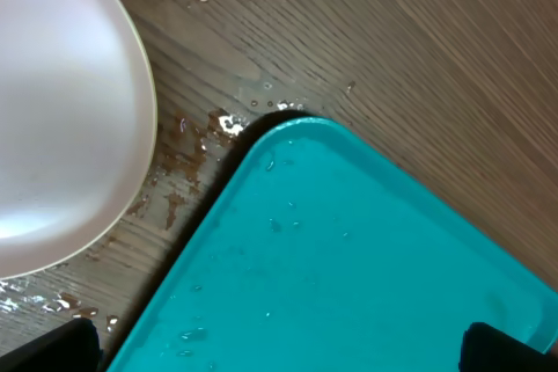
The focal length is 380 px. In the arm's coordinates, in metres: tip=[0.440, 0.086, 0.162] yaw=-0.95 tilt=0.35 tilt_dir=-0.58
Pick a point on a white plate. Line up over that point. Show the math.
White plate: pixel (31, 115)
Spot straight below the gripper: (196, 175)
Error right in the picture ≈ -0.087 m
Error up in the picture ≈ 0.041 m
Picture right, in the arm's axes = (cos(yaw), sin(yaw)) = (cos(-0.95), sin(-0.95)) = (0.582, -0.813)
Picture up, in the arm's axes = (-sin(yaw), cos(yaw)) = (0.813, 0.582)
Move = error right · picture right + error up · picture up = -0.087 · (0.582, -0.813) + 0.041 · (0.813, 0.582) = (-0.017, 0.095) m
Target = tip + move = (0.440, 0.086) + (-0.017, 0.095) = (0.423, 0.181) m
Length of the move = √((-0.017)² + 0.095²) = 0.097 m
Lined up before moving (within 0.02 m)? 0.097 ≥ 0.02, so no
